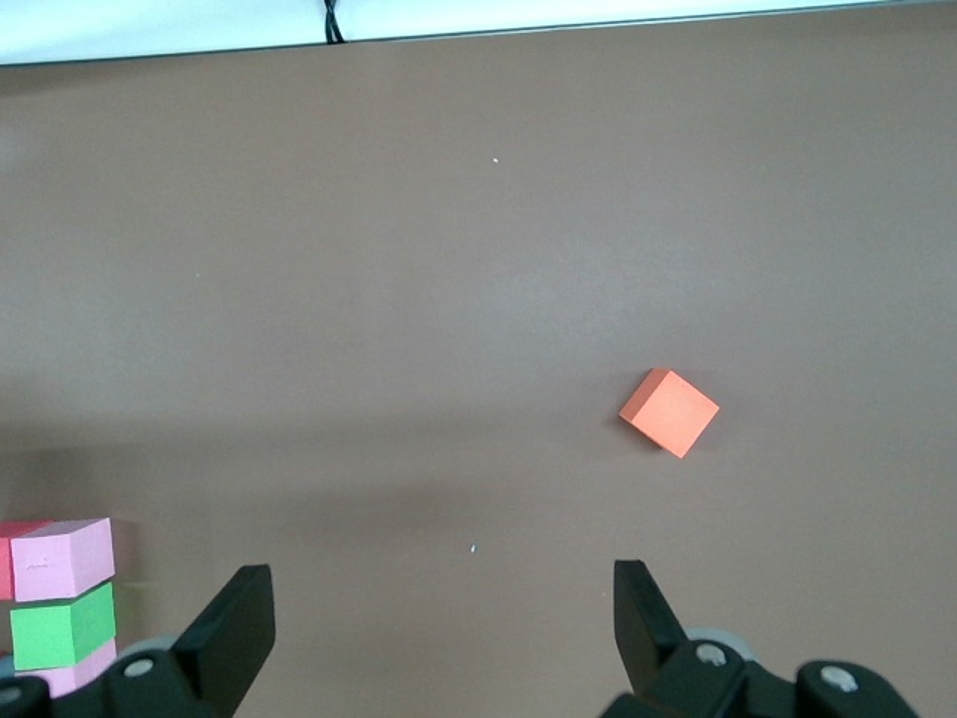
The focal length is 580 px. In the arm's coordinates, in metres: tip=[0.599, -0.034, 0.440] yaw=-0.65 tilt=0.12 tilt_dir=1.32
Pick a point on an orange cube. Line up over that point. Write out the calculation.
Orange cube: at (666, 410)
Spot straight below the gripper: (489, 417)
Offset right in the image ~ 0.168 m
Offset up in the image ~ 0.009 m
Image right, in the arm's axes = (cos(yaw), sin(yaw)) = (cos(-0.65), sin(-0.65)) = (0.796, -0.605)
Image up, in the arm's axes = (-sin(yaw), cos(yaw)) = (0.605, 0.796)
Move = offset right * image right + offset up * image up = 0.168 * (0.796, -0.605) + 0.009 * (0.605, 0.796) = (0.139, -0.094) m
Goal = tip + move = (0.599, -0.034) + (0.139, -0.094) = (0.738, -0.128) m
Length of the move = sqrt(0.139**2 + (-0.094)**2) = 0.168 m
Lined up before moving (within 0.02 m)? 0.168 >= 0.02, so no
